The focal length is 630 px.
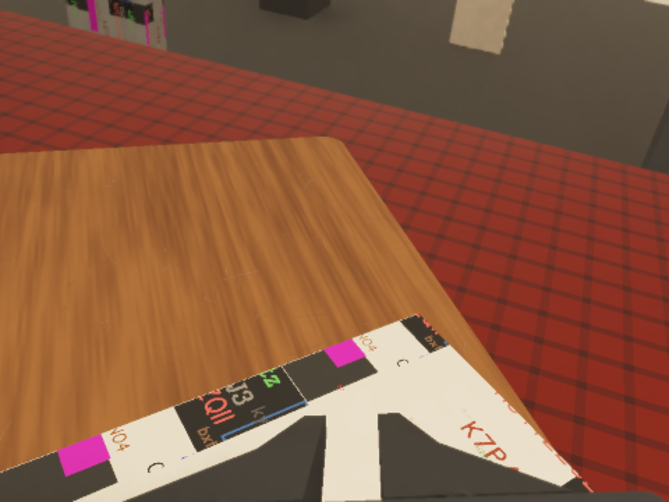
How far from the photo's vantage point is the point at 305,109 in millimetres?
535

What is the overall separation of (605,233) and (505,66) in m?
2.411

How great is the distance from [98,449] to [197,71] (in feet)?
1.344

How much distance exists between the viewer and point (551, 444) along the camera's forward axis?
0.275 metres

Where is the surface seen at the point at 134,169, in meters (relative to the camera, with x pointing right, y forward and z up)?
(-0.132, 0.430, 0.054)

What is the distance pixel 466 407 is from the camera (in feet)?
0.895

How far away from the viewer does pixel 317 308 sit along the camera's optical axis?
0.334 meters

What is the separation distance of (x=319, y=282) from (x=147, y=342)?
0.315 ft

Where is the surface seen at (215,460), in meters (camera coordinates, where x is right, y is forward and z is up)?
(-0.045, 0.243, -0.079)

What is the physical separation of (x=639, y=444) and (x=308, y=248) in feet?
0.661

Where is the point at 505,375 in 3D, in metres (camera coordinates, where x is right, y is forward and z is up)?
(0.084, 0.306, -0.061)

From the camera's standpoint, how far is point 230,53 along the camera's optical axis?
95.61 inches

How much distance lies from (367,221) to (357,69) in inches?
84.31

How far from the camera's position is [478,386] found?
0.283 metres

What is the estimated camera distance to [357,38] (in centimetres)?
273.3

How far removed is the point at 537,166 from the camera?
491 millimetres

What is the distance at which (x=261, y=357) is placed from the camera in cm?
30.3
